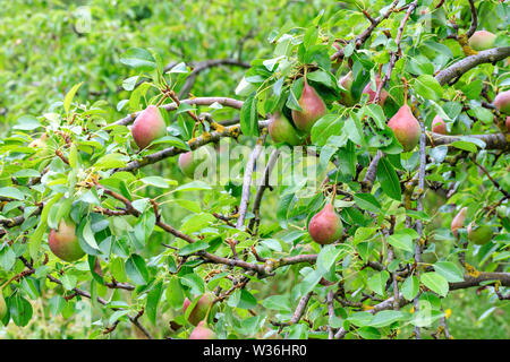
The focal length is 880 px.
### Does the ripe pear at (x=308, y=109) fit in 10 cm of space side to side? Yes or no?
Yes

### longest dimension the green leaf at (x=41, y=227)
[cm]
10

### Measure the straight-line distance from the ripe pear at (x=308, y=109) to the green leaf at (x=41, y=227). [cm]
45

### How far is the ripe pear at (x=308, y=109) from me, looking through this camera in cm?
136

